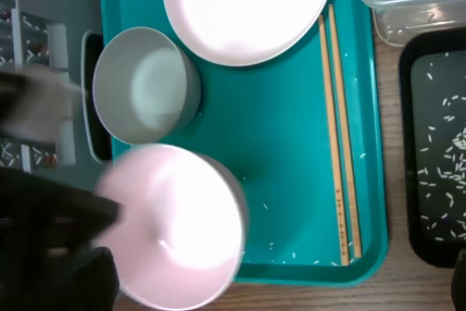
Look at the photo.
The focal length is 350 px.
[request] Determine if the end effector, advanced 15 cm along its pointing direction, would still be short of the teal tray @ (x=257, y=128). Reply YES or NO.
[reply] YES
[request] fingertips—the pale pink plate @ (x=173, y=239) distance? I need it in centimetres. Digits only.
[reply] 21.7
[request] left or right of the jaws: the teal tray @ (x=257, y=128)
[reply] left
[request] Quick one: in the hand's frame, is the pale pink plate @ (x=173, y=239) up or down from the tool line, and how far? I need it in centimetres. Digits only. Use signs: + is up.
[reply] -12.3
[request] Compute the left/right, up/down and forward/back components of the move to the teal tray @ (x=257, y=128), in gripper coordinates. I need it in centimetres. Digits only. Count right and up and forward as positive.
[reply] -2.7, -7.0, 26.2
